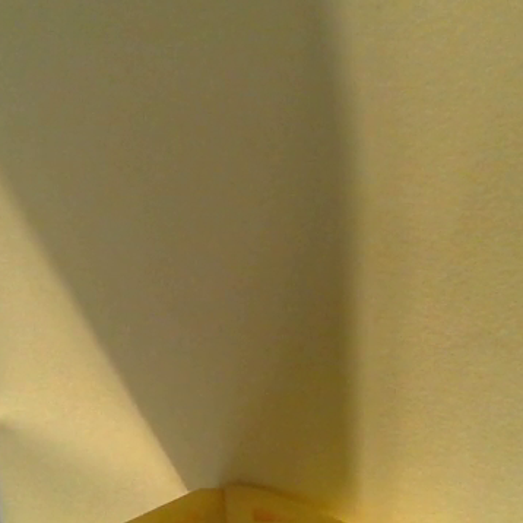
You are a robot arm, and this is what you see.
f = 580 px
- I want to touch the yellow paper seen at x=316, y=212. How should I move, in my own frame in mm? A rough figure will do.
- 11 millimetres right / 51 millimetres up / 1 millimetre forward.
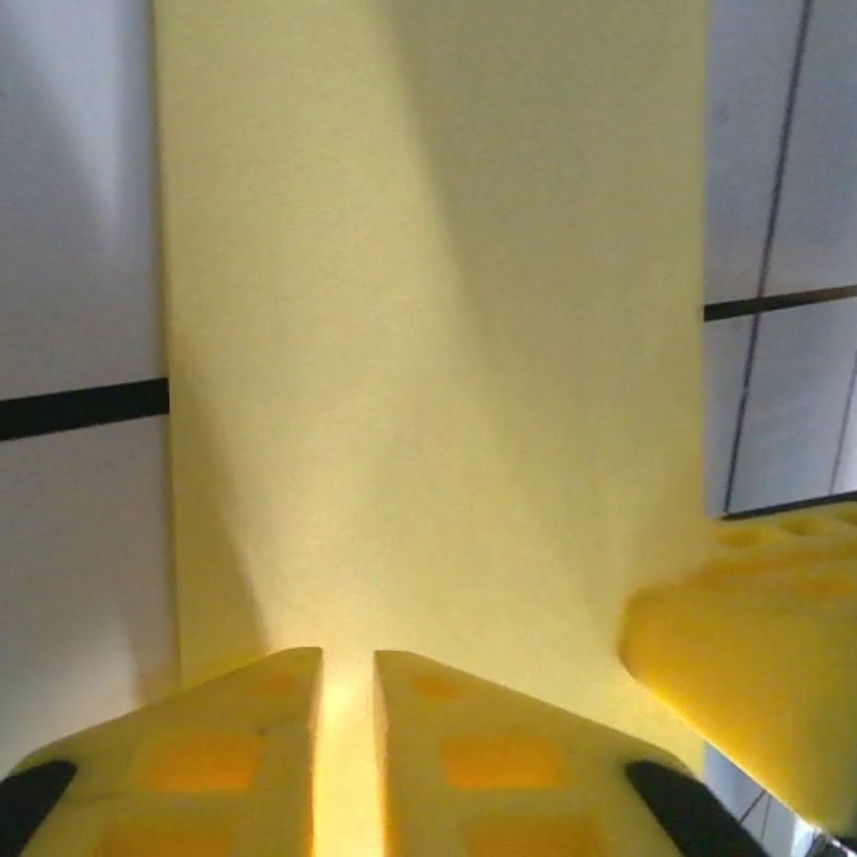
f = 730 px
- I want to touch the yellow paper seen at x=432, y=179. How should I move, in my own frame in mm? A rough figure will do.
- 11 millimetres right / 58 millimetres up / 34 millimetres forward.
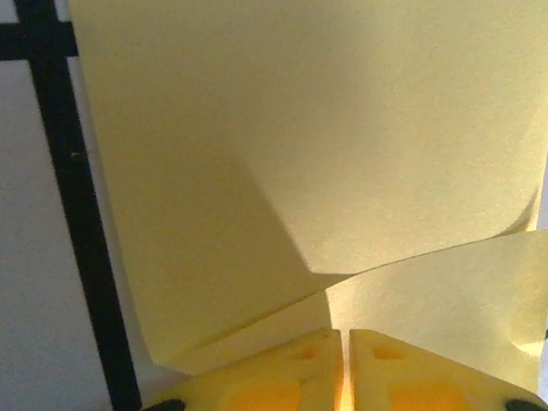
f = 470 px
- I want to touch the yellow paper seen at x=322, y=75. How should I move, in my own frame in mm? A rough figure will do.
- 4 millimetres left / 54 millimetres up / 8 millimetres forward.
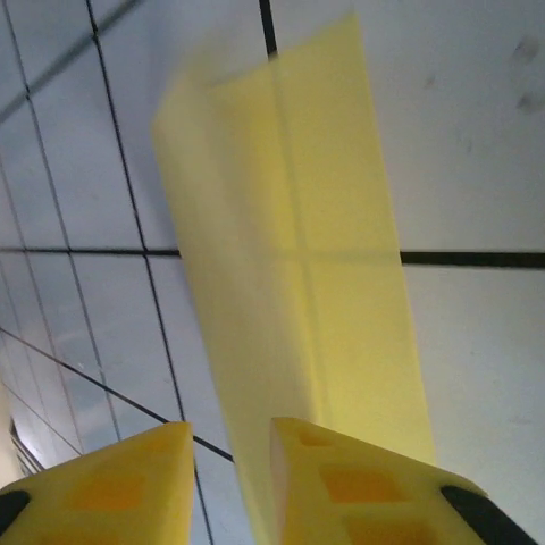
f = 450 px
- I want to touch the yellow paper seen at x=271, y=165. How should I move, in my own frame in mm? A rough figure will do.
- 14 millimetres right / 41 millimetres up / 75 millimetres forward.
